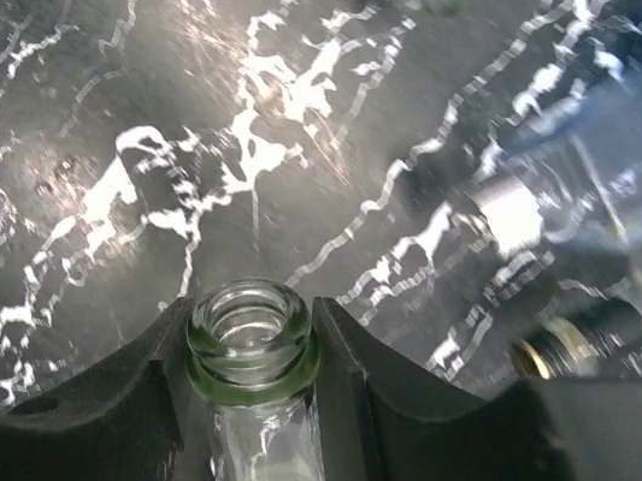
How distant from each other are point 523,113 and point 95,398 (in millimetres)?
254

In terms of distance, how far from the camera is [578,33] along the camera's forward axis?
0.871 ft

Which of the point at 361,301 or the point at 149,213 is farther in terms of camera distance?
the point at 361,301

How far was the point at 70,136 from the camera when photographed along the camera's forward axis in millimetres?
213

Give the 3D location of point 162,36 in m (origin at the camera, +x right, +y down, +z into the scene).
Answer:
(-0.067, -0.086, 0.212)

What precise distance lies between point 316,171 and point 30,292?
0.476 feet

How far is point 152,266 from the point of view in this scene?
0.790 feet

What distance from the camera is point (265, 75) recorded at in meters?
0.229

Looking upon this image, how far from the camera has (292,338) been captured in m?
0.134

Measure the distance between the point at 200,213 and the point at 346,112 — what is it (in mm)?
82

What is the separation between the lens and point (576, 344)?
0.840ft

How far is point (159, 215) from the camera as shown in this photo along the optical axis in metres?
0.235

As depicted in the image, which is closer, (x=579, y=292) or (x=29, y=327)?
(x=29, y=327)

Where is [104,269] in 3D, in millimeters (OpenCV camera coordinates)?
(-102, 14, 235)

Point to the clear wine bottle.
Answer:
(253, 462)

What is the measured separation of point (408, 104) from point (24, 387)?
0.231 m

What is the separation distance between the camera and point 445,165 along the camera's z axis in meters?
0.268

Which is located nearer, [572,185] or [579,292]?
[572,185]
